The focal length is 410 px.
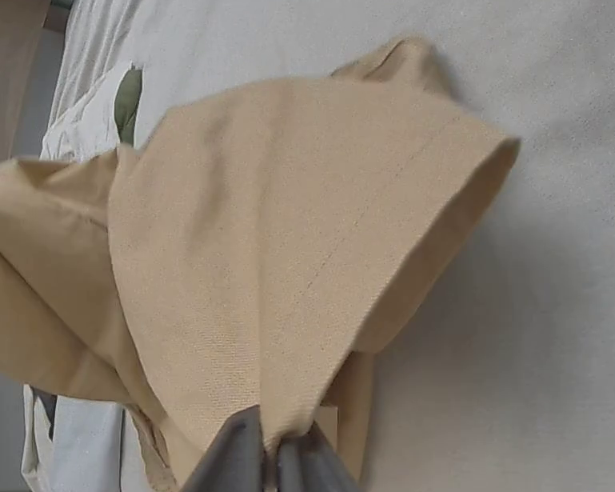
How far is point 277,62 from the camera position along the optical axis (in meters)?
0.268

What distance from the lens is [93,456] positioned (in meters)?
0.384

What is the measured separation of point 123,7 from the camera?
0.585 meters

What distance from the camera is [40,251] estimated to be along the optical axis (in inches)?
6.67

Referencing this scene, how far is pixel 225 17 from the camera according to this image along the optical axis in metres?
0.328

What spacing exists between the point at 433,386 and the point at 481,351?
2.6cm

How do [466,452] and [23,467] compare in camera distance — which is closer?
[466,452]

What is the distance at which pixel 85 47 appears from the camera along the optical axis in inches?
30.54

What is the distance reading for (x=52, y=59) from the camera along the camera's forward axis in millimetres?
1116

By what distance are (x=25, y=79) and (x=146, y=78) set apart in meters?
0.845

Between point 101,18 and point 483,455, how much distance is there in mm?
895

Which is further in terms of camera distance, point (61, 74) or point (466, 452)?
point (61, 74)

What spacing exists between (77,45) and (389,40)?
1008 millimetres

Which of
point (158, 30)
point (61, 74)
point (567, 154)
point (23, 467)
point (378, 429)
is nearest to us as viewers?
point (567, 154)

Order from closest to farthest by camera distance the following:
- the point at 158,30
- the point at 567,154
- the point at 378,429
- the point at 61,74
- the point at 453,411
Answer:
1. the point at 567,154
2. the point at 453,411
3. the point at 378,429
4. the point at 158,30
5. the point at 61,74

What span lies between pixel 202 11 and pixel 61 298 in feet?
1.048

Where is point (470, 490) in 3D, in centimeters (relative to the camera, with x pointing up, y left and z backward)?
(-9.7, -6.5, -15.0)

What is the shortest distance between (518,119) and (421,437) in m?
0.134

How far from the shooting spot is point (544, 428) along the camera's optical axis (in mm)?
134

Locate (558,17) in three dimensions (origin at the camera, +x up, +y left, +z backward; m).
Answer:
(0.085, -0.101, -0.135)

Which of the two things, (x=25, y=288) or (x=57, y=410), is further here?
(x=57, y=410)

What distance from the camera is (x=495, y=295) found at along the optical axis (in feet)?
0.507

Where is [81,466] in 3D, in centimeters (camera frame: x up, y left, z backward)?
(-24.7, 23.9, -39.2)
